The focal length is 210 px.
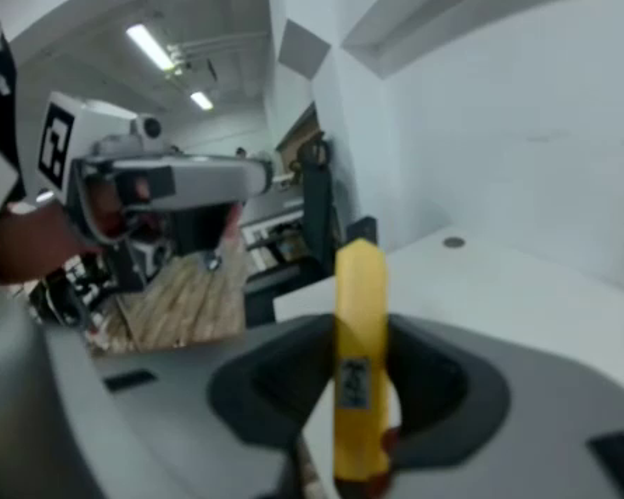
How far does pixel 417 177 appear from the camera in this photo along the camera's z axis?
0.71 meters

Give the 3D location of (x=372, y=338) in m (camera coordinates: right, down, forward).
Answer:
(0.032, 0.050, 0.111)

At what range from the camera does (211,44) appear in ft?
6.76

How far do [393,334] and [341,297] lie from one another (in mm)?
35

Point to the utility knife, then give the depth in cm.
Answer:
(356, 352), 11.2 cm

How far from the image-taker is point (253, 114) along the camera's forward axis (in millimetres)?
6176

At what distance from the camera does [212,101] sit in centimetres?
568.1

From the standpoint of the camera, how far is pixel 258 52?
3119 millimetres

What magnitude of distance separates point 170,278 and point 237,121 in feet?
18.41

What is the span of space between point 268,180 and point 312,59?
0.96 m

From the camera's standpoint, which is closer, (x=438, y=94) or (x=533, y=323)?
(x=533, y=323)

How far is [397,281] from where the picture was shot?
49.9 cm

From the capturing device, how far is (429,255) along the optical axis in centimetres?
54.4

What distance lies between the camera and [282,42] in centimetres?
66.5

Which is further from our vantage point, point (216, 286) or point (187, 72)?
point (187, 72)

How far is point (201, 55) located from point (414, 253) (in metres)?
3.87

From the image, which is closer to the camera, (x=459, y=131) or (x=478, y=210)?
(x=459, y=131)

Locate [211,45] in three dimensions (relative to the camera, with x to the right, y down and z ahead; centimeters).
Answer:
(-158.5, -270.2, 209.4)
